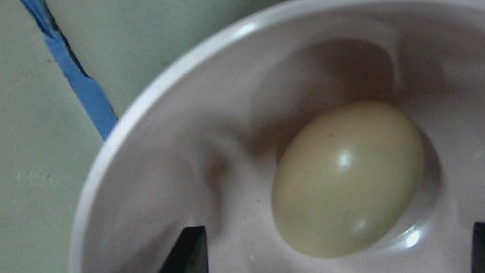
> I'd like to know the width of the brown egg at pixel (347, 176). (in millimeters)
roughly 56 mm
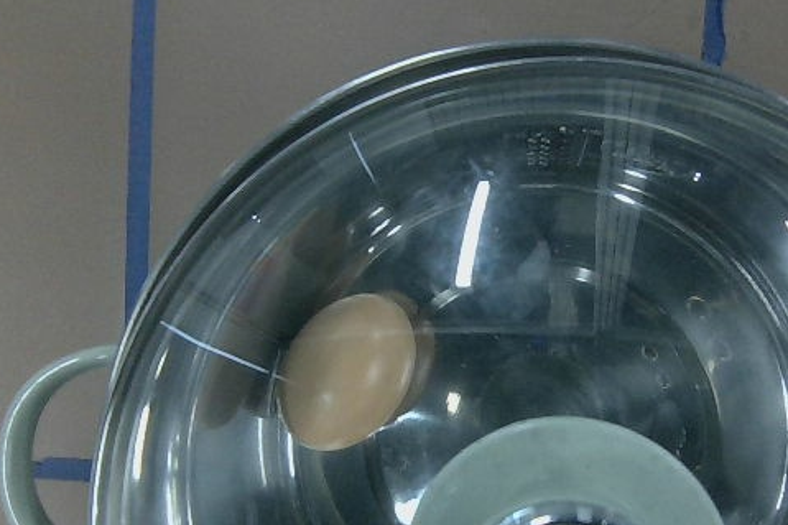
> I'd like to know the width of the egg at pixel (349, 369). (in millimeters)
roughly 45 mm
